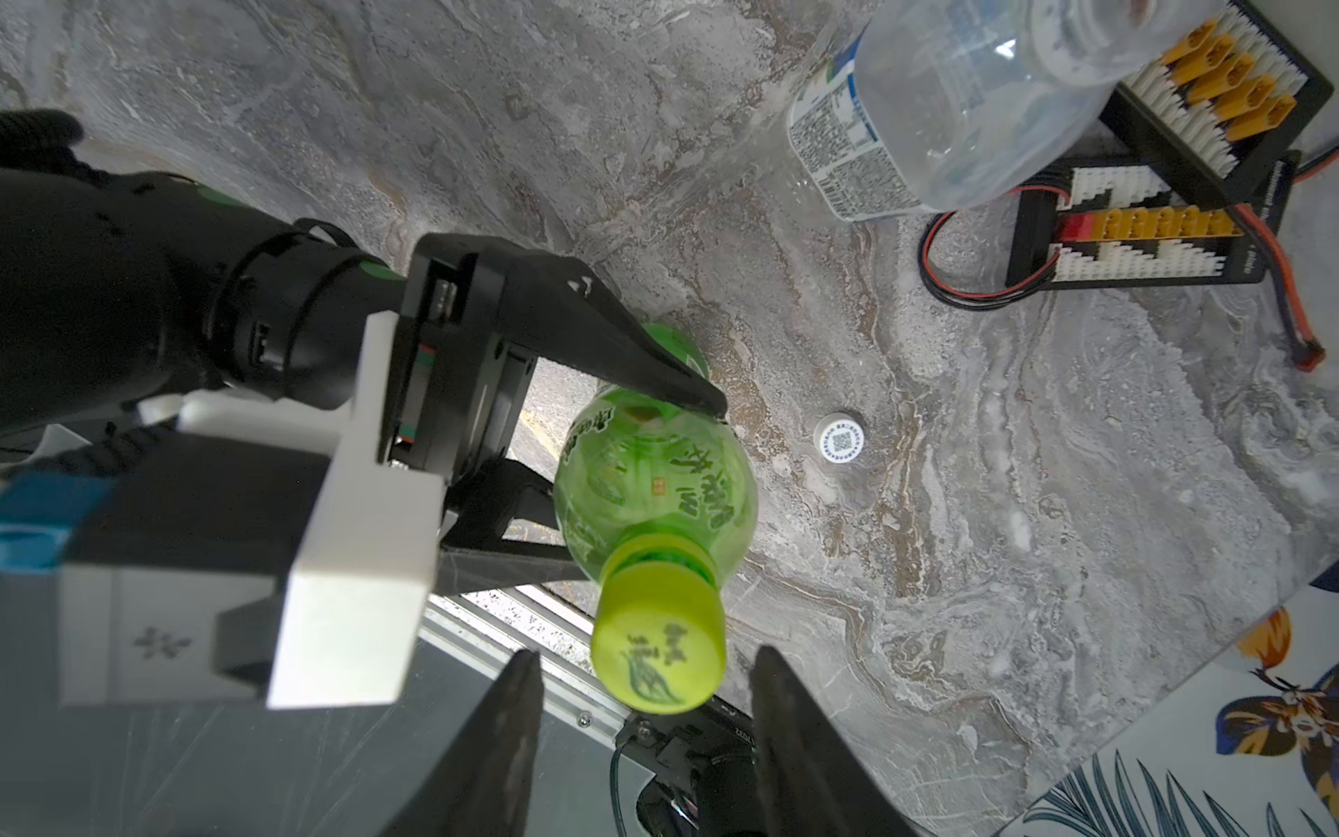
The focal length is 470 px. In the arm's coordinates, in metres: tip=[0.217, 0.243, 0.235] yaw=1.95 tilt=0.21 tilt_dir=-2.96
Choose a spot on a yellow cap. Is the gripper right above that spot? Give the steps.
Yellow cap: at (657, 640)
Going straight down, the gripper lands at: (651, 668)
Error right in the picture ≈ 0.001 m
Error up in the picture ≈ 0.006 m
Picture right, in the arm's axes = (cos(yaw), sin(yaw)) = (cos(1.95), sin(1.95)) = (-0.370, 0.929)
Picture up, in the arm's axes = (-sin(yaw), cos(yaw)) = (-0.929, -0.370)
Move = error right * picture right + error up * picture up = 0.001 * (-0.370, 0.929) + 0.006 * (-0.929, -0.370) = (-0.006, -0.001) m
Target = tip + move = (0.217, 0.243) + (-0.006, -0.001) = (0.211, 0.242) m
Distance to move = sqrt((-0.006)^2 + (-0.001)^2) = 0.006 m
Lined up (within 0.02 m)? 0.006 < 0.02, so yes
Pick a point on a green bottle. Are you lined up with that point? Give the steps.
Green bottle: at (653, 483)
Going straight down, the gripper lands at: (651, 668)
Error right in the picture ≈ 0.002 m
Error up in the picture ≈ 0.023 m
Picture right, in the arm's axes = (cos(yaw), sin(yaw)) = (cos(1.95), sin(1.95)) = (-0.370, 0.929)
Picture up, in the arm's axes = (-sin(yaw), cos(yaw)) = (-0.929, -0.370)
Move = error right * picture right + error up * picture up = 0.002 * (-0.370, 0.929) + 0.023 * (-0.929, -0.370) = (-0.022, -0.007) m
Target = tip + move = (0.217, 0.243) + (-0.022, -0.007) = (0.195, 0.236) m
Distance to move = sqrt((-0.022)^2 + (-0.007)^2) = 0.023 m
Lined up (within 0.02 m)? 0.023 >= 0.02, so no
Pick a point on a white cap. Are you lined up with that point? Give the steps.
White cap: at (839, 437)
Going straight down, the gripper lands at: (651, 668)
Error right in the picture ≈ 0.133 m
Error up in the picture ≈ -0.022 m (as if seen from straight overhead; perspective puts the point's pixel above the landing spot)
Picture right, in the arm's axes = (cos(yaw), sin(yaw)) = (cos(1.95), sin(1.95)) = (-0.370, 0.929)
Picture up, in the arm's axes = (-sin(yaw), cos(yaw)) = (-0.929, -0.370)
Move = error right * picture right + error up * picture up = 0.133 * (-0.370, 0.929) + (-0.022) * (-0.929, -0.370) = (-0.029, 0.132) m
Target = tip + move = (0.217, 0.243) + (-0.029, 0.132) = (0.188, 0.375) m
Distance to move = sqrt((-0.029)^2 + 0.132^2) = 0.135 m
Lined up (within 0.02 m)? 0.135 >= 0.02, so no
